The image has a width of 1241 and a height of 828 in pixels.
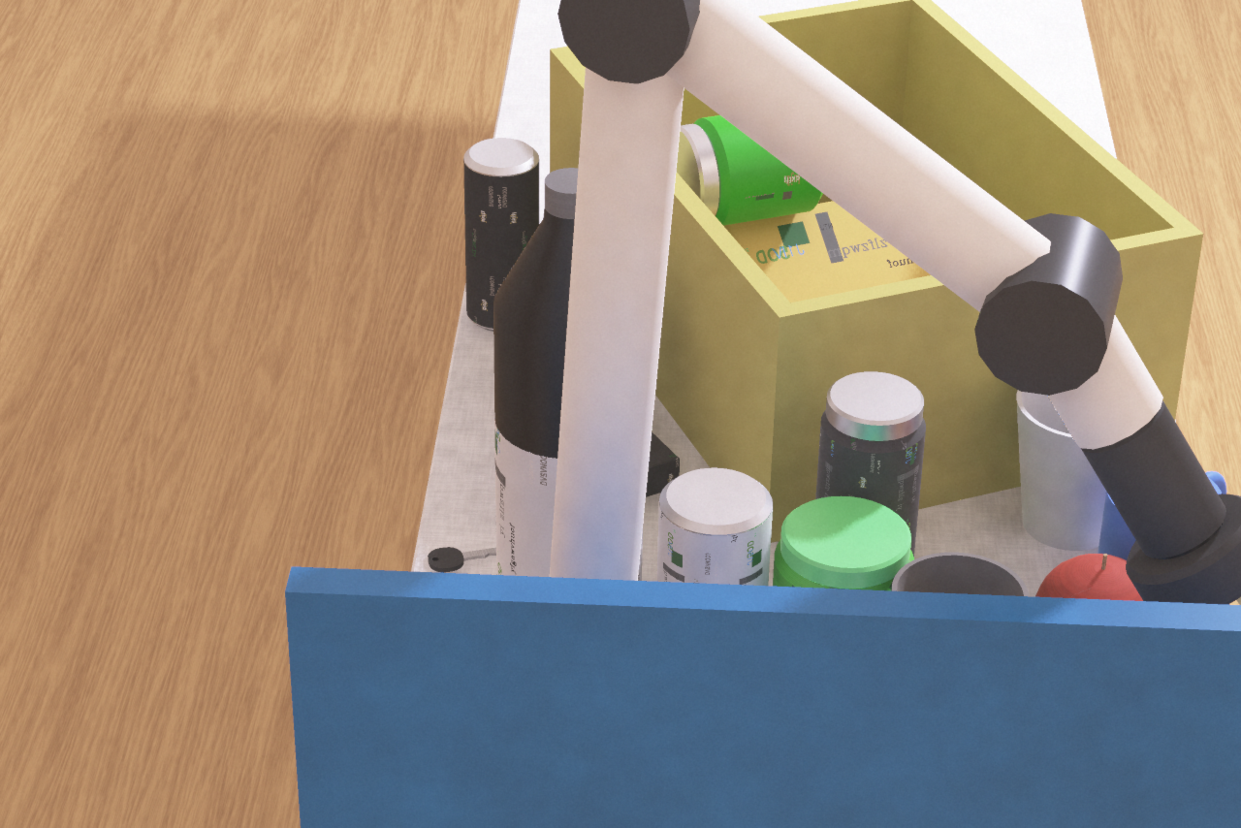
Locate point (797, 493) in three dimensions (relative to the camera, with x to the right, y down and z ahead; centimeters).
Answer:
(11.3, 5.1, 173.0)

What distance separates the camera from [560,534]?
4.647 ft

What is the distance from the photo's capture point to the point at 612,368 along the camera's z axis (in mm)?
1347

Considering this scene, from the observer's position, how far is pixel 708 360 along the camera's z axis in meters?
1.778

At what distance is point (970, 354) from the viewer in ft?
5.653

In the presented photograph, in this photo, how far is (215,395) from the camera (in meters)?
3.093

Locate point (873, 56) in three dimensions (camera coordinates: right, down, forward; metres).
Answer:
(0.191, -0.271, 2.053)

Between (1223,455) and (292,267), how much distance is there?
114.5 cm

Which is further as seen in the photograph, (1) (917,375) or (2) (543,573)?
(1) (917,375)

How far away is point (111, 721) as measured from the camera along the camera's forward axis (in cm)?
260.6

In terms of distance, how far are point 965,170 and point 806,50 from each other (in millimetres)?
149

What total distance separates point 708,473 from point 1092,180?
41.3 centimetres

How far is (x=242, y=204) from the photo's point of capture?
11.385 feet

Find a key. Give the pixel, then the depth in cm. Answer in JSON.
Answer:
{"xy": [455, 557], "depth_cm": 171.9}

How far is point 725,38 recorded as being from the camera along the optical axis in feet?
4.074

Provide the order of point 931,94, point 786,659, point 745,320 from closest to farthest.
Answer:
point 786,659 → point 745,320 → point 931,94

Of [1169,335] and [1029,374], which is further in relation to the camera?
[1169,335]

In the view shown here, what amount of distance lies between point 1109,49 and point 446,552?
239.4cm
